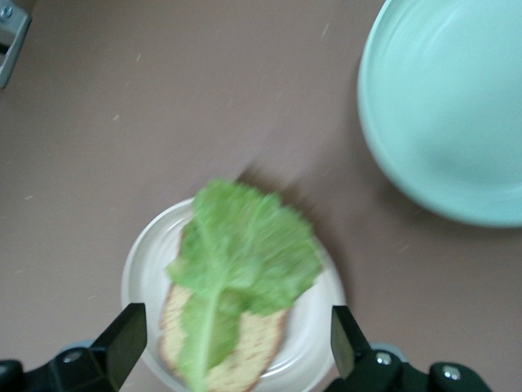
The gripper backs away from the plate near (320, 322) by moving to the left.
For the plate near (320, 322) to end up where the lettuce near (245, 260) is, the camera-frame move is 6.2 cm left, 5.9 cm up and 2.5 cm back.
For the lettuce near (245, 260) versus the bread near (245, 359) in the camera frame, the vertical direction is up.
